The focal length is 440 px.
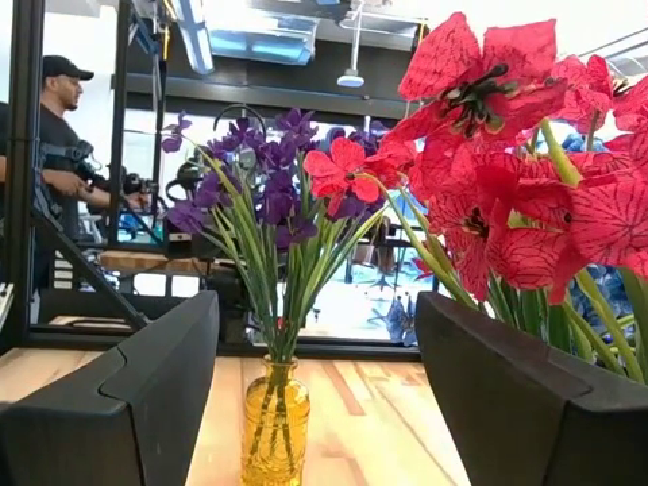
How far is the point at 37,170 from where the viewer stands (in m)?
0.658

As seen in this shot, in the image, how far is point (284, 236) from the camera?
373 mm

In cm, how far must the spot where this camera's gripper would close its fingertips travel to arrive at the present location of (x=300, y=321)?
29.6

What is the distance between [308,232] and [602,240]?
297 millimetres

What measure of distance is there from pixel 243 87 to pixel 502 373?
14.751 ft

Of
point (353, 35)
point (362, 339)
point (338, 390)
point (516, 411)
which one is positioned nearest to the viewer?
point (516, 411)

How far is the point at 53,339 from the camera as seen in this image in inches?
27.52

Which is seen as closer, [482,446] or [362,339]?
[482,446]

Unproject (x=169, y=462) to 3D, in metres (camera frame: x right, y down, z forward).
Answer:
(-0.026, 0.037, 0.072)

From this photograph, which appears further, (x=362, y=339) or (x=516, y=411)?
(x=362, y=339)

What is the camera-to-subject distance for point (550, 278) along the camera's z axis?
86mm

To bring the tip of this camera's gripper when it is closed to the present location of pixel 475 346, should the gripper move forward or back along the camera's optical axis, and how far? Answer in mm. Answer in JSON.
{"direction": "back", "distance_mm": 29}

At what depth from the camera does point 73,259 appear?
0.689 m

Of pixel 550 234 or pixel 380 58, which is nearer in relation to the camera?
pixel 550 234

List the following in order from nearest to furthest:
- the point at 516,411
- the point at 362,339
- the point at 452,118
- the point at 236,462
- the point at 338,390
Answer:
the point at 516,411
the point at 452,118
the point at 236,462
the point at 338,390
the point at 362,339

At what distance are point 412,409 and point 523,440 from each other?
59.1 centimetres

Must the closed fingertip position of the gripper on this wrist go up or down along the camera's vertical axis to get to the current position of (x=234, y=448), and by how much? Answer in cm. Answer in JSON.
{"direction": "down", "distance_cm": 20.7}

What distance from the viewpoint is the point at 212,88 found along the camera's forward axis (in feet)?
13.609

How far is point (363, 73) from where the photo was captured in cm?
448.1

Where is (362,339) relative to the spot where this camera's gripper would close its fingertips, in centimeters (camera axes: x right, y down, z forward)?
(7.2, 17.0, 75.9)

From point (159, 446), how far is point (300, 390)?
0.373 meters

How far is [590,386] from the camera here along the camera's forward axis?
0.212 ft

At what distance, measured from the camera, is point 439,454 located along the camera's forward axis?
1.682 feet

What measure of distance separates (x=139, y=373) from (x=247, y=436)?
1.286ft

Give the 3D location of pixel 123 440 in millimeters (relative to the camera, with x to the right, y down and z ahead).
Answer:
(-26, 26, 55)

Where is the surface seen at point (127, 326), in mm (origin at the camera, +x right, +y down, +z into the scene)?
(-361, 152, 778)
